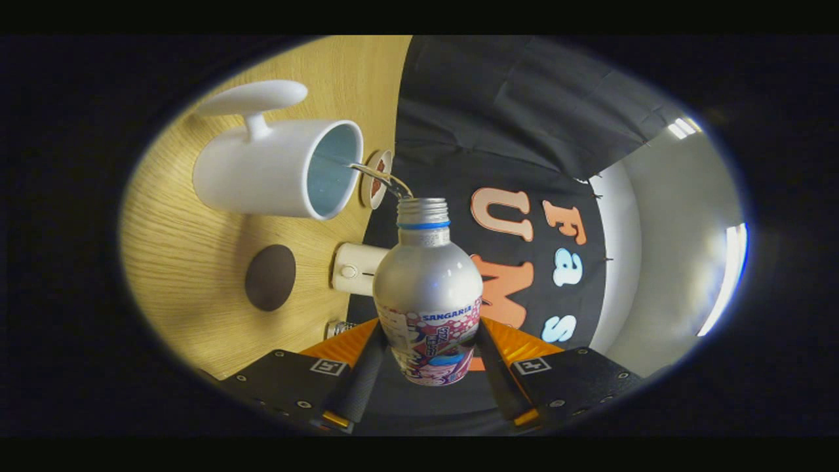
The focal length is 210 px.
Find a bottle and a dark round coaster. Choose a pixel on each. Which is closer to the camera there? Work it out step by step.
Bottle: at (427, 280), depth ≈ 10.2 cm
Dark round coaster: at (272, 271), depth ≈ 21.2 cm
Compare the depths: 10.2 < 21.2
Closer: bottle
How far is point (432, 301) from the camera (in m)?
0.100
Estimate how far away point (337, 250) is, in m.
0.459
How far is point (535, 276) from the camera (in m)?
0.838
